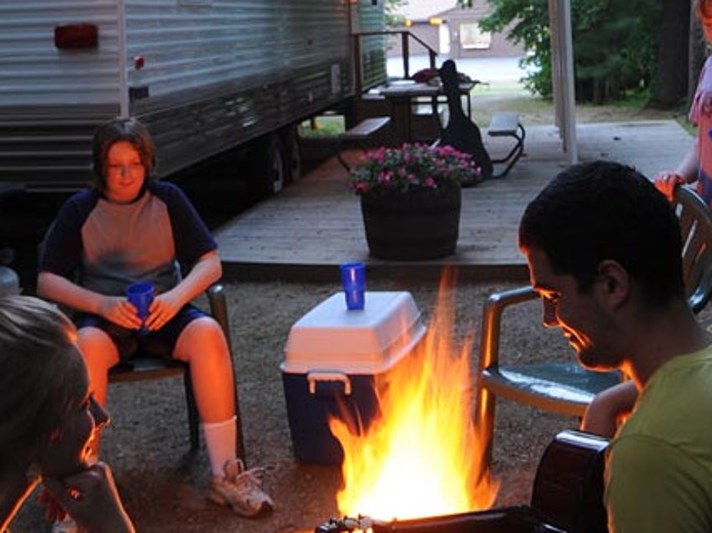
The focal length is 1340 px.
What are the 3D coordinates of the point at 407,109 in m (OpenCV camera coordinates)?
(0.54, -1.67, 14.27)

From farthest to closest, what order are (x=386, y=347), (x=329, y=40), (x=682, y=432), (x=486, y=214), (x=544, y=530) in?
(x=329, y=40), (x=486, y=214), (x=386, y=347), (x=544, y=530), (x=682, y=432)

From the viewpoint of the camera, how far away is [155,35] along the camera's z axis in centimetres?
764

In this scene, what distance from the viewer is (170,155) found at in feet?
26.0

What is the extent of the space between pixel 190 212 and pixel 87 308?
0.52 m

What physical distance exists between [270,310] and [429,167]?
1.35 meters

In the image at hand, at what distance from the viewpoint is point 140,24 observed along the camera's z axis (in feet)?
24.1

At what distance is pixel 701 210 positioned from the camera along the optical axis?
3.93 m

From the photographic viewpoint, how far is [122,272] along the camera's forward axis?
439 cm

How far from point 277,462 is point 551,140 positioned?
34.2 feet

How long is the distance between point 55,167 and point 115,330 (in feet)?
10.3

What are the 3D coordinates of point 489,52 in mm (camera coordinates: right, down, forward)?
(5759, -9288, 58639)

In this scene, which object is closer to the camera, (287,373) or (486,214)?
(287,373)

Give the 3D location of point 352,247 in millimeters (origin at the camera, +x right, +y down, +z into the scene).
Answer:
(-22, -119, 8346)

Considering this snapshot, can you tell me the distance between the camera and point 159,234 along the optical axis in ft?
14.4

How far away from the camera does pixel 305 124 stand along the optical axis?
2033 cm

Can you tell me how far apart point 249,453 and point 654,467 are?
3299 millimetres

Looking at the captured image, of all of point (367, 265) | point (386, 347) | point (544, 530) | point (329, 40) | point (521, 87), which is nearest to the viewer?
point (544, 530)

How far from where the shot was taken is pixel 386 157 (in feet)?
25.7

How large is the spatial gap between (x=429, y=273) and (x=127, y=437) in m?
2.94

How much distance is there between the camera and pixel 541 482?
1.90 meters

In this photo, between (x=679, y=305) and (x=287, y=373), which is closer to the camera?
(x=679, y=305)

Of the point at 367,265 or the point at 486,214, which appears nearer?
the point at 367,265
